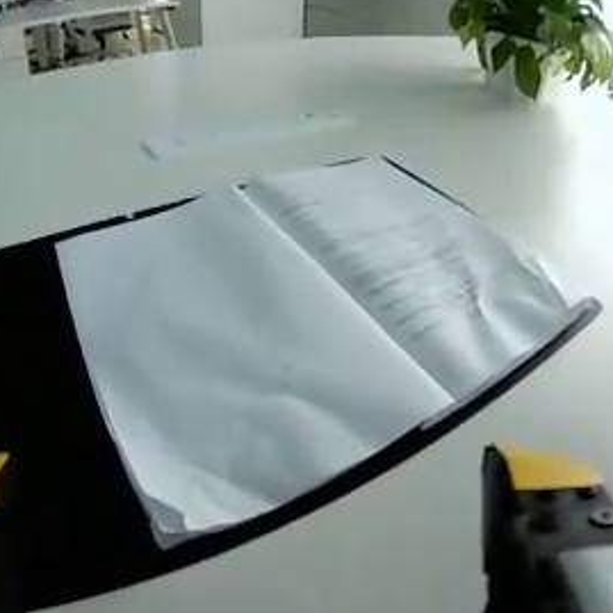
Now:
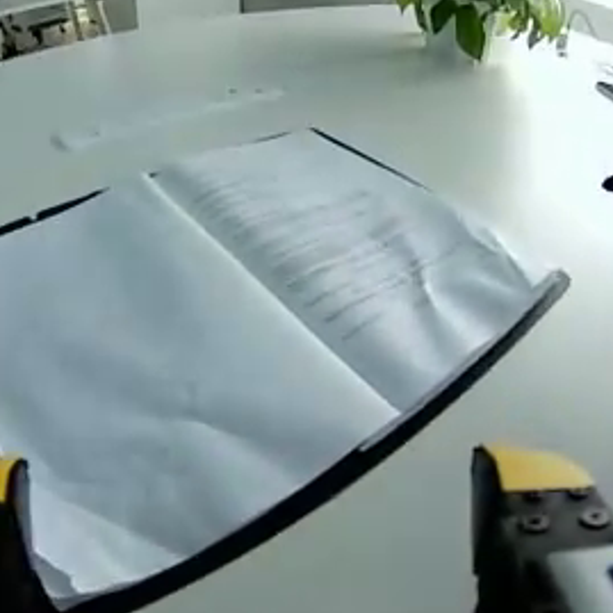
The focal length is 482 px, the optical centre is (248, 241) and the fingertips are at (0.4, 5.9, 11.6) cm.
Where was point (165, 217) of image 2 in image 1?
[256, 225]
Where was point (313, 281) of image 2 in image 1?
[386, 289]
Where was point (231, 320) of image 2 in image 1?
[317, 316]
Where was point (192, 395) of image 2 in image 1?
[286, 373]
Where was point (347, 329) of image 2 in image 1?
[414, 331]
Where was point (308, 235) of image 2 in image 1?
[382, 251]
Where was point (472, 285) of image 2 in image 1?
[518, 304]
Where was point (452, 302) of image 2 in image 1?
[500, 316]
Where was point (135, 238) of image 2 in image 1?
[230, 240]
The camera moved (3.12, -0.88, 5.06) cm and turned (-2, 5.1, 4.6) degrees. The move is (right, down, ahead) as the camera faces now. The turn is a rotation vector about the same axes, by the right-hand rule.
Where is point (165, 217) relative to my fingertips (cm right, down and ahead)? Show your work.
Match in image 1: (256, 225)
Lens distortion: small
Corrected for the turn = (256, 225) rotated by (2, -5.1, -4.6) degrees = (211, 209)
Disparity in x = 211 − 165 = 46 px
Pixels from centre = 211 − 248 = -37 px
Depth = (focal length × move right − pixels from centre × move ahead) ÷ disparity = (482 × 3.12 − (-37) × 5.06) ÷ 46 = (1503.84 − (-187.22)) ÷ 46 = 1691.06 ÷ 46 = 36.8 cm
Right of the camera = (x − centre x) × depth ÷ focal length = (165 − 248) × 36.8 ÷ 482 = -6.3 cm
Down from the camera = (y − centre y) × depth ÷ focal length = (217 − 241) × 36.8 ÷ 482 = -1.8 cm
From the fingertips = (right, down, depth) − fingertips = (-6.3, -1.8, 36.8) − (0.4, 5.9, 11.6) = (-6.7, -7.7, 25.2) cm
Is that point where the fingertips would close? no
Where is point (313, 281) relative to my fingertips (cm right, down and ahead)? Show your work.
Match in image 1: (386, 289)
Lens distortion: too large to triangulate
Depth by eye ≈ 30.0 cm
Right of the camera = (x − centre x) × depth ÷ focal length = (313 − 248) × 30.0 ÷ 482 = 4.0 cm
Down from the camera = (y − centre y) × depth ÷ focal length = (281 − 241) × 30.0 ÷ 482 = 2.5 cm
From the fingertips = (right, down, depth) − fingertips = (4.0, 2.5, 30.0) − (0.4, 5.9, 11.6) = (3.6, -3.4, 18.4) cm
Is that point where the fingertips would close? no
